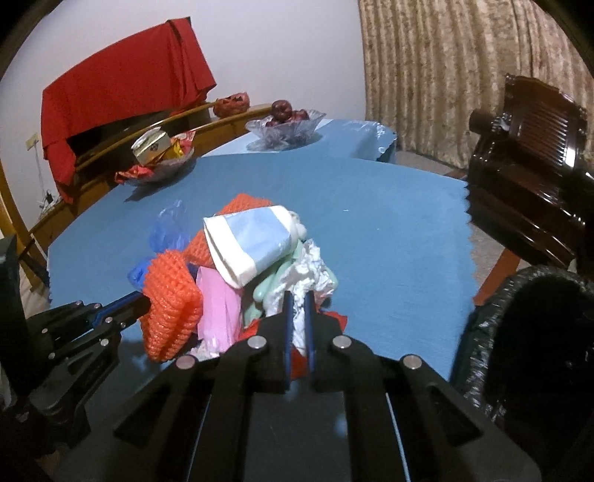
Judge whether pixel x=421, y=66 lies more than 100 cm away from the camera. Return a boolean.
True
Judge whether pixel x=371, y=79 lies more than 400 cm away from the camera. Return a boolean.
False
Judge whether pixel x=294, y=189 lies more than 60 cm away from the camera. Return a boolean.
False
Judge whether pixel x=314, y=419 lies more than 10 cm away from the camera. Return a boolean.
True
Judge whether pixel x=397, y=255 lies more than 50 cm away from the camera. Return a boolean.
False
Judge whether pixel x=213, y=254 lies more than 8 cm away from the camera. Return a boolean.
True
